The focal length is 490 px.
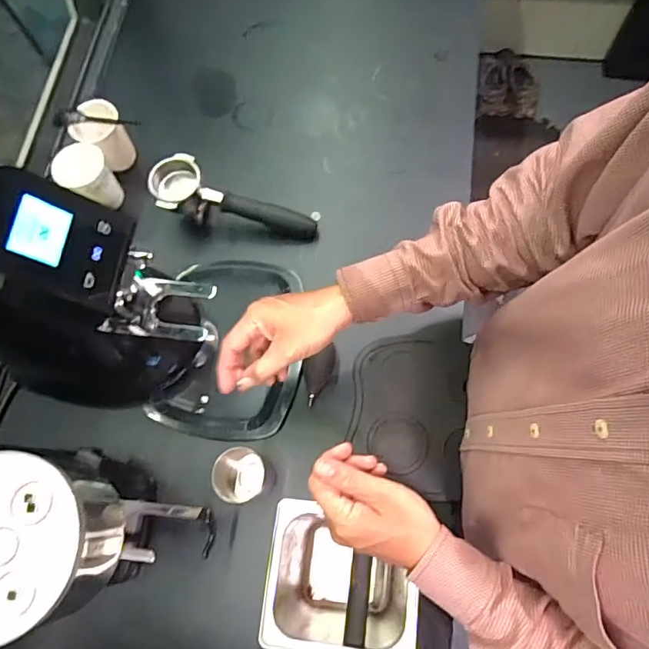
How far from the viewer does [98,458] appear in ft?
1.821

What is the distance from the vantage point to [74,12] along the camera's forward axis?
34.34 inches

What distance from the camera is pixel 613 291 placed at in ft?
0.920

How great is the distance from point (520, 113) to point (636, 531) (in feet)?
6.609

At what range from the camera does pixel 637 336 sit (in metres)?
0.254

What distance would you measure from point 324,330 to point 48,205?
0.825 feet

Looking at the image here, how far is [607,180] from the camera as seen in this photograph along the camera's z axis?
35.2 cm

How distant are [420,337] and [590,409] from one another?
36.7 centimetres

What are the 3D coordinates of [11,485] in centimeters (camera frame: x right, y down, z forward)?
(-21.5, 11.1, 34.5)

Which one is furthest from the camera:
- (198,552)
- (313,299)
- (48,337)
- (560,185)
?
(198,552)

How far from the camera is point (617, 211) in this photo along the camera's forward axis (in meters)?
0.354

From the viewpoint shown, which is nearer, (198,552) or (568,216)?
(568,216)

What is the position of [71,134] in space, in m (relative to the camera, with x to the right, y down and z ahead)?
(-0.353, -0.266, 0.727)

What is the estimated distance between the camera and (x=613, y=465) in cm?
26.1

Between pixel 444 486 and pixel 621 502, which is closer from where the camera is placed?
pixel 621 502

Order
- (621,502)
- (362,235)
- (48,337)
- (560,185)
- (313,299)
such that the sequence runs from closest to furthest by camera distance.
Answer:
(621,502) → (560,185) → (313,299) → (48,337) → (362,235)

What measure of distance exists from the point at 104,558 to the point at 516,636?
1.102 ft

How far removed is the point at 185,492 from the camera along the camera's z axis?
0.614 m

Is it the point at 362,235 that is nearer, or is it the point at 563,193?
the point at 563,193

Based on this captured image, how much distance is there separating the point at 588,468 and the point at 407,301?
0.241 metres

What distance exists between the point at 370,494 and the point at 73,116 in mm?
657

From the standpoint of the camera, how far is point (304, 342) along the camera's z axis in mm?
472

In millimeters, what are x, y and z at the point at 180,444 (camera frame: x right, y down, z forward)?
(-185, 155, 638)
